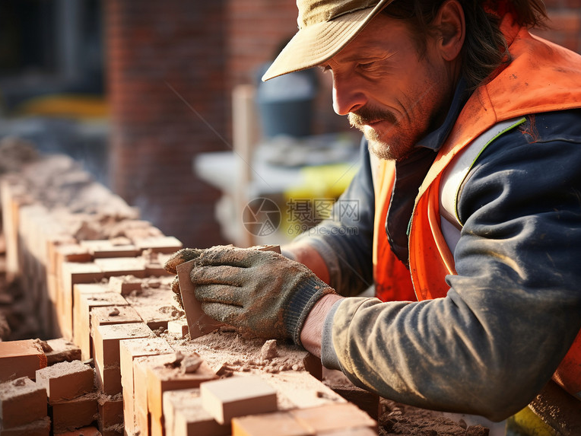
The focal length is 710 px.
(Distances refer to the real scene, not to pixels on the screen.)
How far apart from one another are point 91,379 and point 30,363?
0.18m

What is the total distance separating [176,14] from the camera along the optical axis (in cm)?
830

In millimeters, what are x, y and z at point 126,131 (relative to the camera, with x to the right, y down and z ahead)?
(-1910, -1011, 8350)

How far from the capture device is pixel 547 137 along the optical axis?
1735 mm

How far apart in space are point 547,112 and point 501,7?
0.53 m

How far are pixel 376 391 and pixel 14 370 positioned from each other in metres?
1.05

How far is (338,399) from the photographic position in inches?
65.1

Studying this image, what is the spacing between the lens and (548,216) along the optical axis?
5.39ft

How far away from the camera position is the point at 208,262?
2.13 meters

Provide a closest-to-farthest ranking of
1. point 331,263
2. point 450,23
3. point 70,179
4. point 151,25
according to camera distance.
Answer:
point 450,23
point 331,263
point 70,179
point 151,25

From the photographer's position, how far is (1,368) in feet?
6.70

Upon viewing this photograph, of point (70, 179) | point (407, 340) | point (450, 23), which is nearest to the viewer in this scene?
point (407, 340)

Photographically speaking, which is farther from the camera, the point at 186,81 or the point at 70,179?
the point at 186,81

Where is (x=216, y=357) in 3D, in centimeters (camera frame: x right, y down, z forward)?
(-21, 39, 198)

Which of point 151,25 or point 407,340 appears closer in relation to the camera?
point 407,340

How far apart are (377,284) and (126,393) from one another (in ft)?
3.27

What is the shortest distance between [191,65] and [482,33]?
676cm

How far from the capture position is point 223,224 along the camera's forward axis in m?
6.31

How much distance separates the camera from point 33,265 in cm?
354

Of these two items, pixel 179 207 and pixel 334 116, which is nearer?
pixel 334 116

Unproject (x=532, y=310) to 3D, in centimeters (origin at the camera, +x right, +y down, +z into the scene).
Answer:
(54, 21, 159)

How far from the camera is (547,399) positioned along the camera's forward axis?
213 cm

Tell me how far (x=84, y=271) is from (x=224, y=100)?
20.7ft
